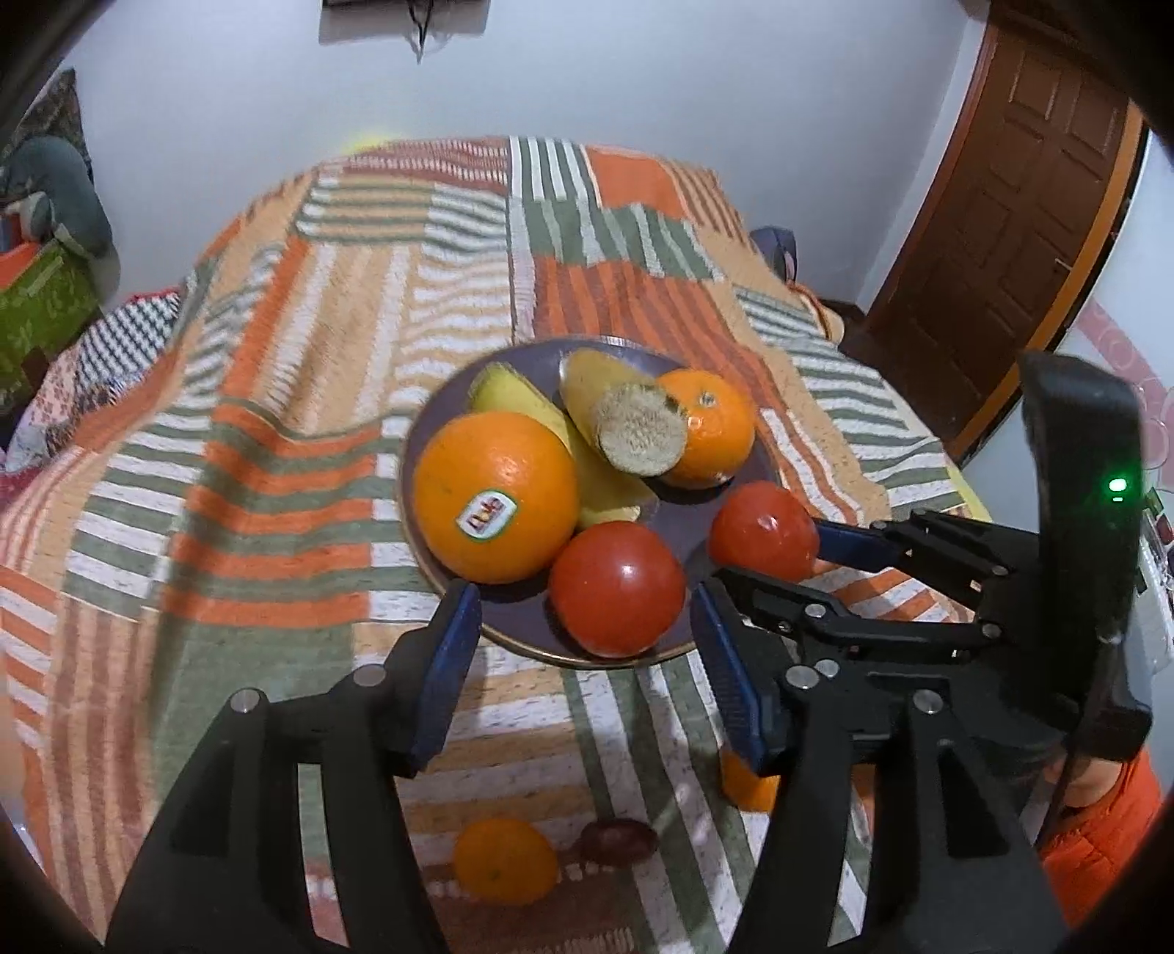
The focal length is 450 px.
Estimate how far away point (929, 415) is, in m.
1.596
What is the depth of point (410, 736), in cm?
6.3
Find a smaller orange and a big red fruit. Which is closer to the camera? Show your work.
Smaller orange: pixel (719, 442), depth ≈ 20.7 cm
Big red fruit: pixel (617, 584), depth ≈ 14.7 cm
Compare the depths: 14.7 < 20.7
Answer: big red fruit
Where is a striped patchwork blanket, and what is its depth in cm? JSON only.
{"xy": [210, 541], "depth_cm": 15.3}
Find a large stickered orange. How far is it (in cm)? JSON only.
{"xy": [495, 494], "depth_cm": 14.6}
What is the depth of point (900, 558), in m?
0.155
